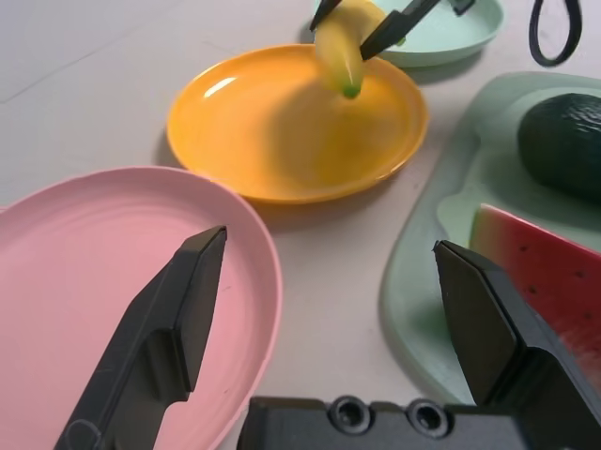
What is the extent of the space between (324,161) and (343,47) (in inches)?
3.13

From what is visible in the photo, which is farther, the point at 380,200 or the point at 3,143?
the point at 3,143

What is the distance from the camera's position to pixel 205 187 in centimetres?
23.6

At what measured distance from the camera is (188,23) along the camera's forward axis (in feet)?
1.420

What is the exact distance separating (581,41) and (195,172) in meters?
0.393

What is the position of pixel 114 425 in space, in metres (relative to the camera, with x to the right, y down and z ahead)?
(-0.031, 0.034, 0.062)

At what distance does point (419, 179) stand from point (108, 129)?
0.861 feet

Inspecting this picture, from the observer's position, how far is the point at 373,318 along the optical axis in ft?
0.663

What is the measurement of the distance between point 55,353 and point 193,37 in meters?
0.351

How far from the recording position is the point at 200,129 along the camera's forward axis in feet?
0.971

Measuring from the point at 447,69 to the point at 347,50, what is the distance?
142 millimetres

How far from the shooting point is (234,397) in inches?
6.81

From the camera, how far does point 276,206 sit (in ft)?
0.837

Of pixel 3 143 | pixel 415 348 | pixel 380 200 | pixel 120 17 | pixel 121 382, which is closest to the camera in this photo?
pixel 121 382

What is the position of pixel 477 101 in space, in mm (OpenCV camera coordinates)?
(150, -107, 313)

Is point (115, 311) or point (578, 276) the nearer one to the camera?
point (578, 276)

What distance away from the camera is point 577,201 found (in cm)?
23.7

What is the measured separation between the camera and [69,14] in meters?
0.470

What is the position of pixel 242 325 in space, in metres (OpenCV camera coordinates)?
(-0.031, 0.052, 0.196)

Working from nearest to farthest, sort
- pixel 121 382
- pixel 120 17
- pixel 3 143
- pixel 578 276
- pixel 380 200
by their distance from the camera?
1. pixel 121 382
2. pixel 578 276
3. pixel 380 200
4. pixel 3 143
5. pixel 120 17

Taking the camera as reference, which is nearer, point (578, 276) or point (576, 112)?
point (578, 276)

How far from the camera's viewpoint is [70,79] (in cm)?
37.8

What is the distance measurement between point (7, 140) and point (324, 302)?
1.028ft
